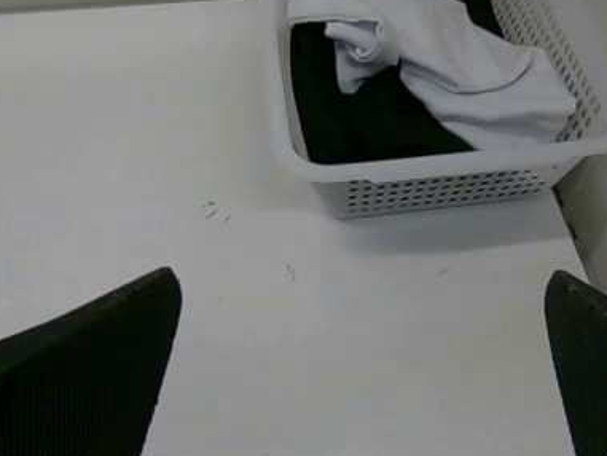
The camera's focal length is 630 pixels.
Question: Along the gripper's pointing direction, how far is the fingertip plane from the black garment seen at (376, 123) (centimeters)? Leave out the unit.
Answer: 29.5

